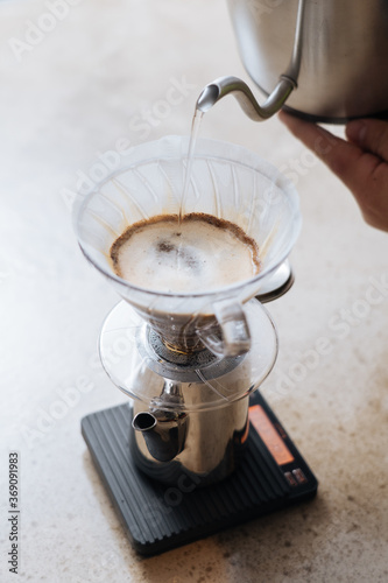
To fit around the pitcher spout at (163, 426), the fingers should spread 29 millimeters.
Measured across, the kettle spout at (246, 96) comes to 17 millimeters.
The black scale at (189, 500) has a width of 119 millimeters.
